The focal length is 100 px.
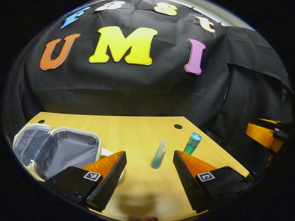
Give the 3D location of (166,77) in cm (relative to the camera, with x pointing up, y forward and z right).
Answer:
(21.1, 51.6, 10.3)

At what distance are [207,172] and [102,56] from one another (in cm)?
58.7

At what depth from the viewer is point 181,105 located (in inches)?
24.60

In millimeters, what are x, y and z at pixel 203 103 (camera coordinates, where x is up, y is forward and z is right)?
(66, 670, 440)

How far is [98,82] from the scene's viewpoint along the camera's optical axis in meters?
0.445

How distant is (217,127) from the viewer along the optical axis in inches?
28.49

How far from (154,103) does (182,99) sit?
0.193 metres

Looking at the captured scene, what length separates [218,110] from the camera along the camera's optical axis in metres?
0.732

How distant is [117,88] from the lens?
1.602ft

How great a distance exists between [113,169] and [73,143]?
0.305 meters

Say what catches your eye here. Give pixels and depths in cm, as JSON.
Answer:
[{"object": "table", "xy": [128, 129], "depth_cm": 45.6}]

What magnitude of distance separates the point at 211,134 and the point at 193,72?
0.657m

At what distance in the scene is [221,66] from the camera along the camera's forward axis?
1.774 feet

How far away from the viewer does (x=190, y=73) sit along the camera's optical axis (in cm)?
53.5

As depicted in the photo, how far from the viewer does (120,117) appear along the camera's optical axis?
21.41 inches

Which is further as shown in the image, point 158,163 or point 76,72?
point 76,72

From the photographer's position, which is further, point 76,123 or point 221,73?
point 221,73
